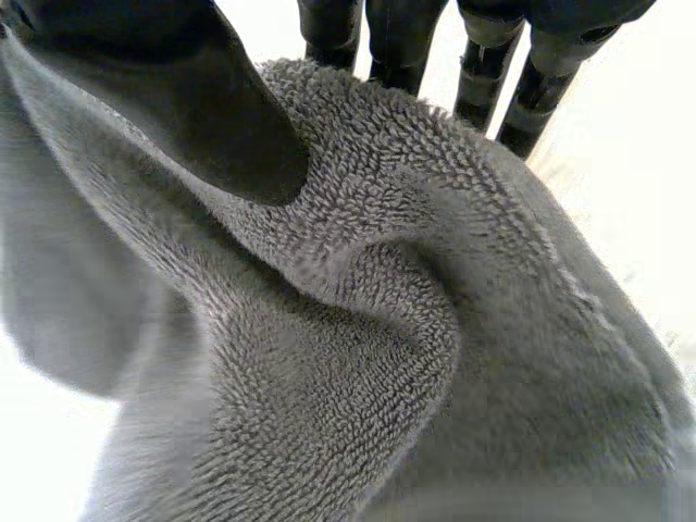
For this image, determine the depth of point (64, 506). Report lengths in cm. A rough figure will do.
46 cm
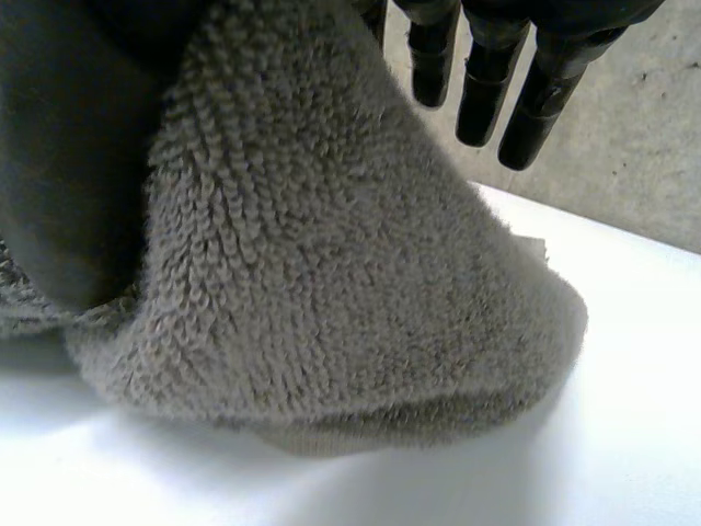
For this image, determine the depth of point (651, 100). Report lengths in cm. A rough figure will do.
43 cm
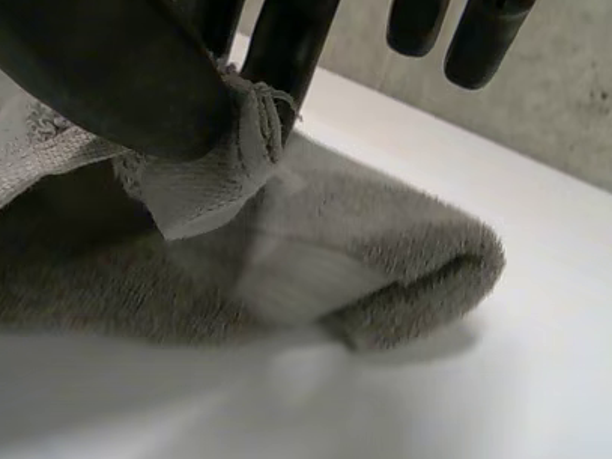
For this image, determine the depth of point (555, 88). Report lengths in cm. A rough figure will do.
58 cm
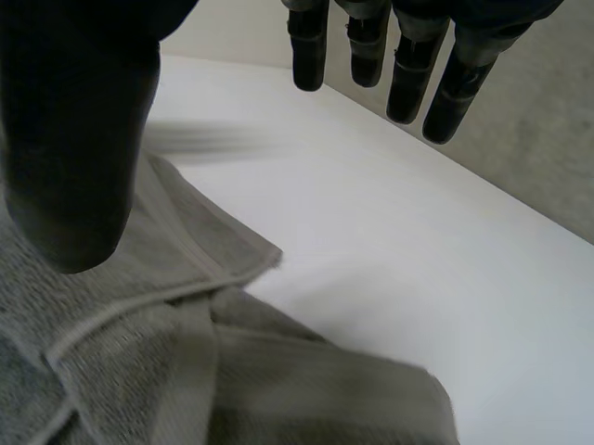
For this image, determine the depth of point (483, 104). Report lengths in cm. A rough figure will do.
67 cm
